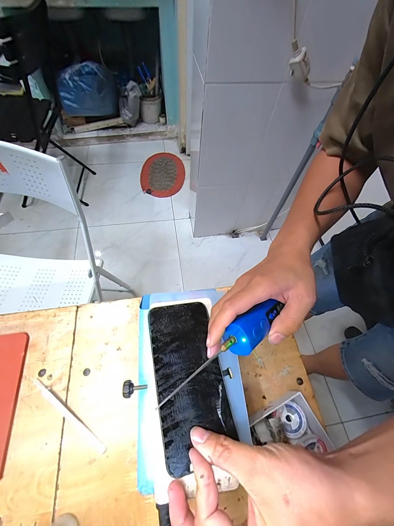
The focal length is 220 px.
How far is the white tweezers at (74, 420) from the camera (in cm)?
33.5
